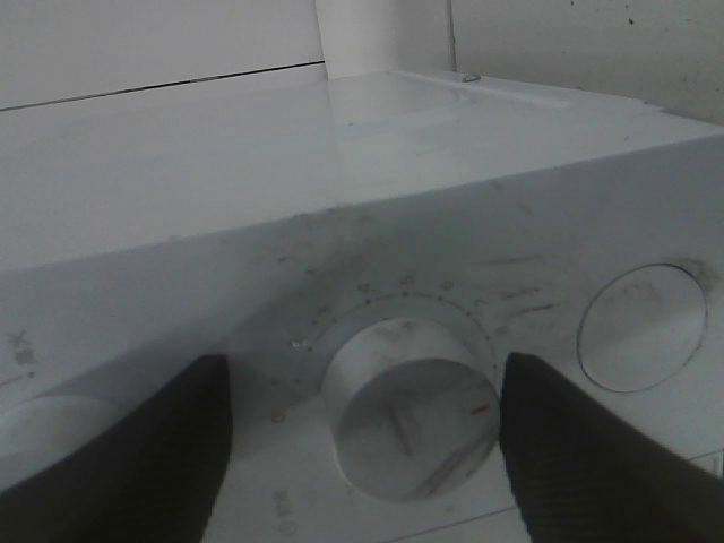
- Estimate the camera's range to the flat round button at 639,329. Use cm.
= 14.1
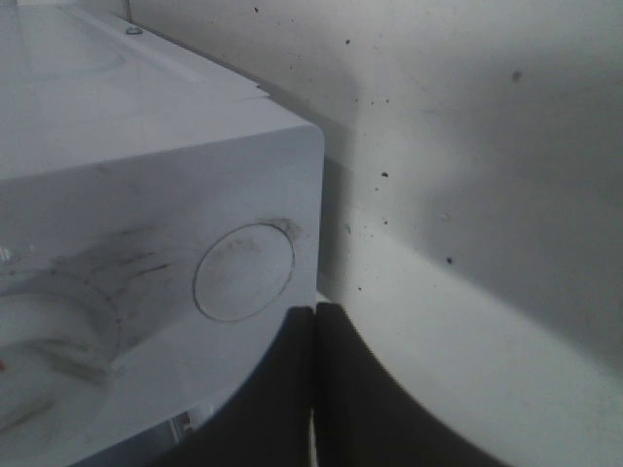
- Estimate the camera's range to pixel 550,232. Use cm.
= 11.1
